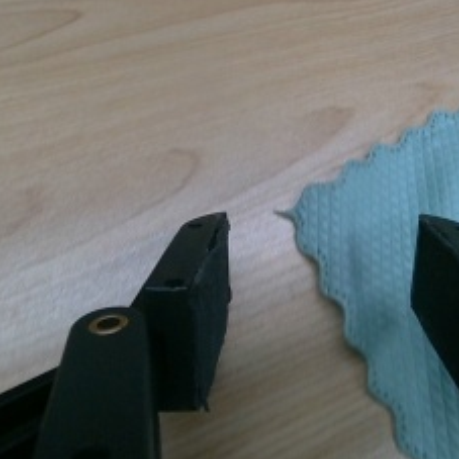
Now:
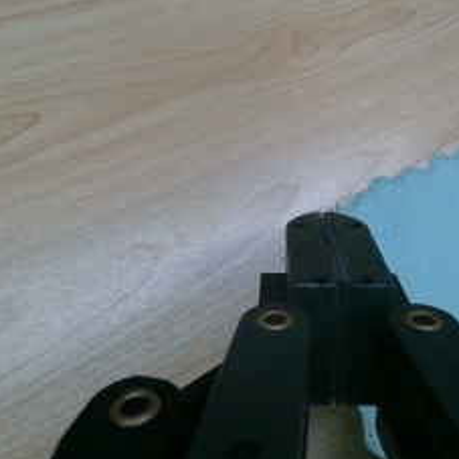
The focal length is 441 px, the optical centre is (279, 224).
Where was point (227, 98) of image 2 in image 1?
[279, 17]
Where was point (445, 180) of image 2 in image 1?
out of view
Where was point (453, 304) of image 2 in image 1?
out of view
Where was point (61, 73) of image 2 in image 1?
out of view
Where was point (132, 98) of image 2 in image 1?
[179, 6]
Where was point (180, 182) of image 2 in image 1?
[226, 93]
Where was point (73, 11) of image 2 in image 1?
out of view
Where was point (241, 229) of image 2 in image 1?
[289, 145]
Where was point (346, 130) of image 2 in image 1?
[405, 61]
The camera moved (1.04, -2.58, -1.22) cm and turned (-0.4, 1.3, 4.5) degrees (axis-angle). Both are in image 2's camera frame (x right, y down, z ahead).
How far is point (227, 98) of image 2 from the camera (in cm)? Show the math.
In image 1: (279, 17)
Lens distortion: small
Without the rotation = (279, 17) rotated by (0.4, -1.3, -4.5) degrees = (253, 14)
Parallax in y = 14 - 98 = -84 px
Pixels from centre = 14 - 224 = -210 px
Depth = (focal length * move down - pixels from centre * move ahead) / parallax = (441 * (-2.58) - (-210) * (-1.22)) / (-84) = (-1137.78 - 256.2) / (-84) = -1393.98 / (-84) = 16.6 cm
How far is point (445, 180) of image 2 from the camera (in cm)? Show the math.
In image 1: out of view, so can't triangulate
Estimated depth ~ 16.2 cm
